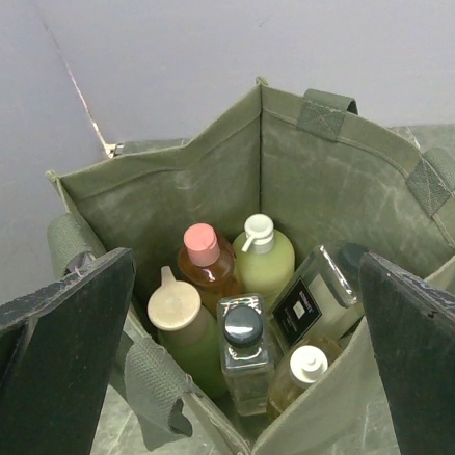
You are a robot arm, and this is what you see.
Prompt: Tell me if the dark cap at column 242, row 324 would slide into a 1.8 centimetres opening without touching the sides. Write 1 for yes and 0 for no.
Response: 0

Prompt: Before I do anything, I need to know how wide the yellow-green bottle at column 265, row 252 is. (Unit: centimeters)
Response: 7.5 centimetres.

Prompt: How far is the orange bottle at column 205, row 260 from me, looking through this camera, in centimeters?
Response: 38.8 centimetres.

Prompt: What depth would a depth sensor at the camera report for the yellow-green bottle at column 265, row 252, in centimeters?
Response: 44.6 centimetres.

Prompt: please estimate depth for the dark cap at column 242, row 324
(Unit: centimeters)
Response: 34.9 centimetres.

